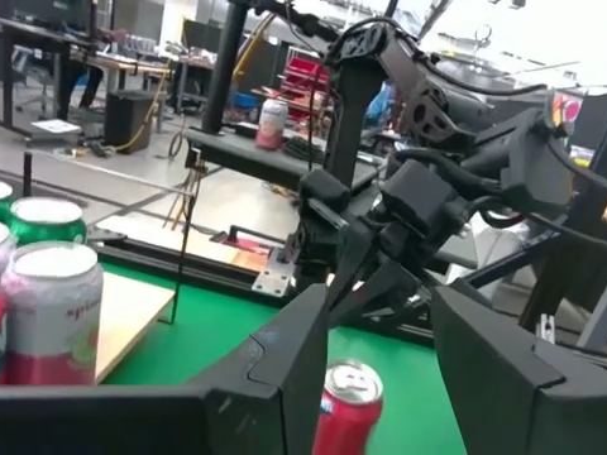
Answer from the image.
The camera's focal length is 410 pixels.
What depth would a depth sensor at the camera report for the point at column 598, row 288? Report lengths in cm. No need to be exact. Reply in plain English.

263 centimeters or so.

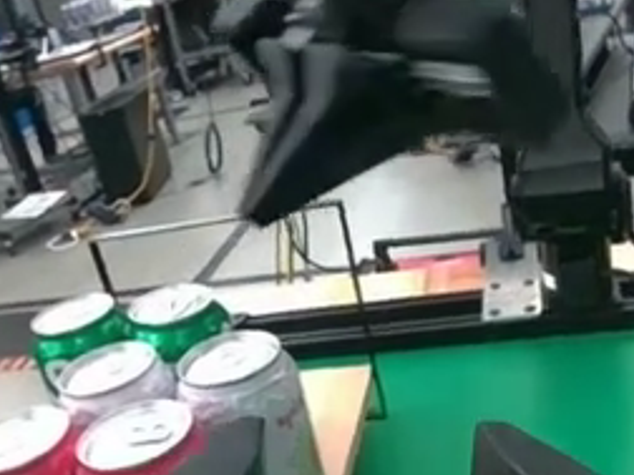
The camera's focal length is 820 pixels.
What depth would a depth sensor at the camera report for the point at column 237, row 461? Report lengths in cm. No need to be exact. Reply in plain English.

9 centimeters or so.

